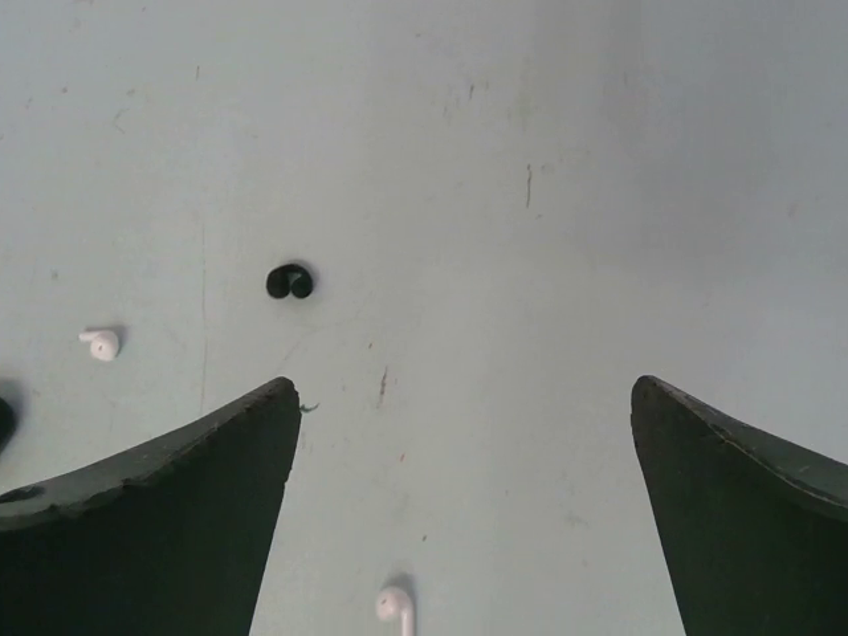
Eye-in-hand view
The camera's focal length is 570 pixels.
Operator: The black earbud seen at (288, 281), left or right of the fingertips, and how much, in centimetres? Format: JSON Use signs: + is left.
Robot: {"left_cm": 10.3}
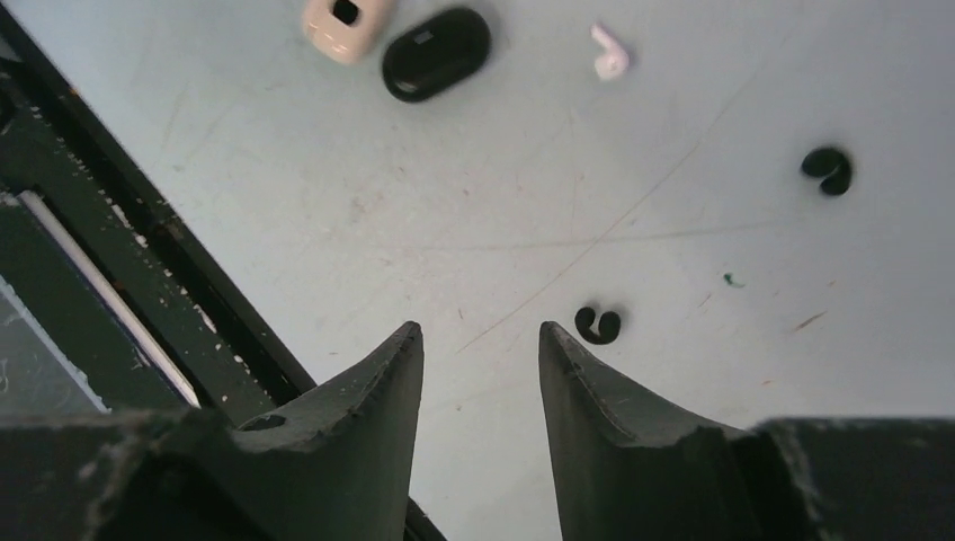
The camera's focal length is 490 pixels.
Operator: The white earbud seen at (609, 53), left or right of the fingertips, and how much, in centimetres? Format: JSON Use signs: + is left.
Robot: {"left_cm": -7.2}
